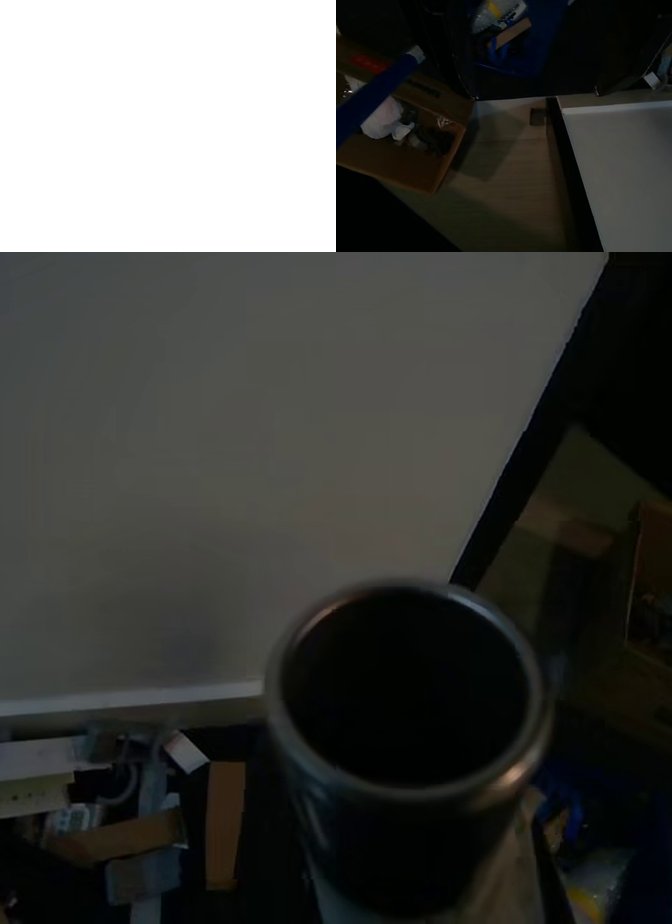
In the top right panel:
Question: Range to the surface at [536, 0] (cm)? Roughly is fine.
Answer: About 61 centimetres.

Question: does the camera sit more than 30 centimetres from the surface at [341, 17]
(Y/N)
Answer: Y

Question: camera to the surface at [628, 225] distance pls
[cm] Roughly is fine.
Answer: Roughly 38 centimetres.

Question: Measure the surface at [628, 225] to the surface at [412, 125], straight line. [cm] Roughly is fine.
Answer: Looks like 60 centimetres.

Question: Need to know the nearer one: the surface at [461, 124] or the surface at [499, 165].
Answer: The surface at [461, 124].

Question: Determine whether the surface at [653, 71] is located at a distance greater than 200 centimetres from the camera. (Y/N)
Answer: N

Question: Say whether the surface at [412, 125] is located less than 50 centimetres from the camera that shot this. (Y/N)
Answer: N

